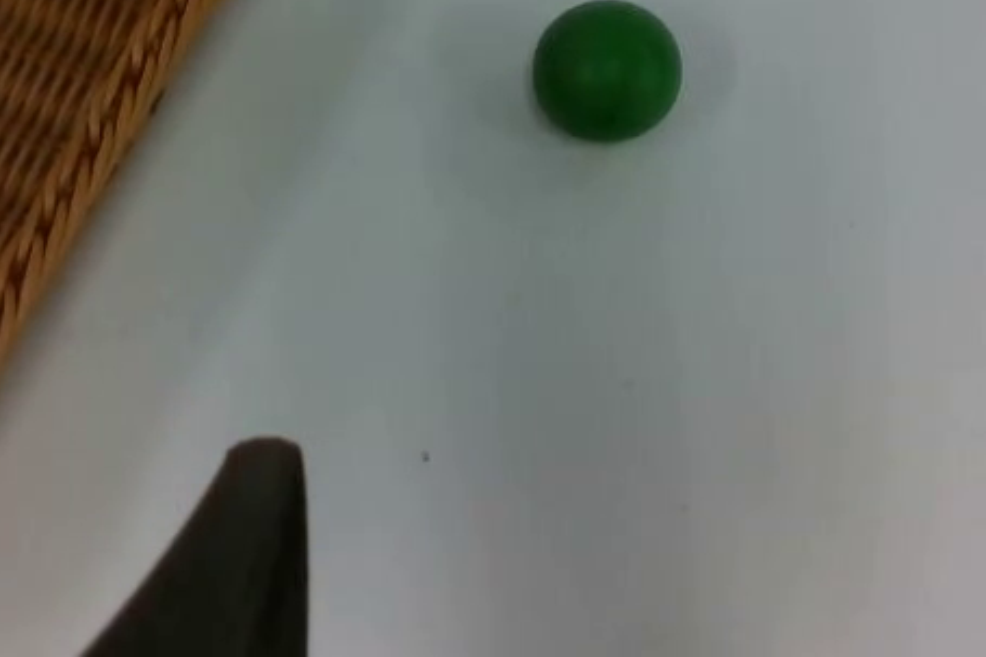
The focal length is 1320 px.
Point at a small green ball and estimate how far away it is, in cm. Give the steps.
Pixel: (607, 70)
Edges: (532, 71), (681, 71)
Size in pixels = 681 - 532 = 149 px
Real size: about 4.3 cm
Distance = focal length * real size / size in pixels = 1320 * 4.3 / 149 = 38.1 cm
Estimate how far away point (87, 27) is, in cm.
42.2
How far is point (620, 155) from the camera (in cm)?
40.7
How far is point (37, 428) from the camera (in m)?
0.38
